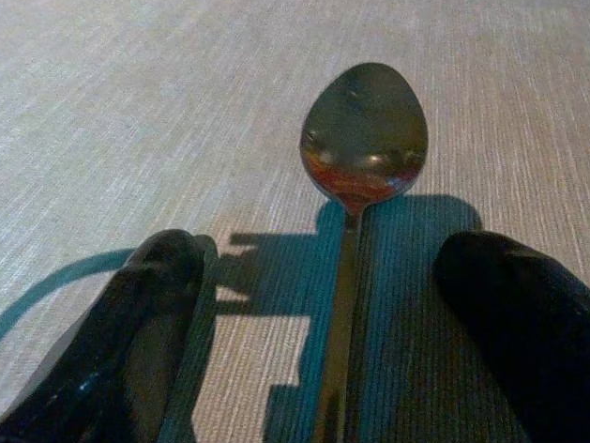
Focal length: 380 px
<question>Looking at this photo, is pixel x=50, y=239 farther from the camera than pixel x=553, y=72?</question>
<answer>no</answer>
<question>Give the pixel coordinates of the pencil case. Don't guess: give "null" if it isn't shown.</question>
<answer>null</answer>
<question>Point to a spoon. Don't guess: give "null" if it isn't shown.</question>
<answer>x=364, y=137</answer>
